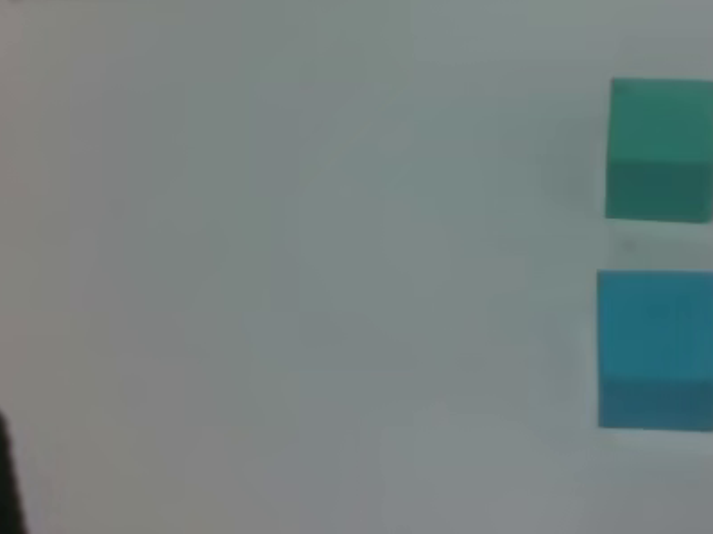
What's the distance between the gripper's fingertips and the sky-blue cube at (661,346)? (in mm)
245 mm
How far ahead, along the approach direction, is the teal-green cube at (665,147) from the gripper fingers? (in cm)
27.2 cm
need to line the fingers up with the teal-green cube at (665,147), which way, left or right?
right
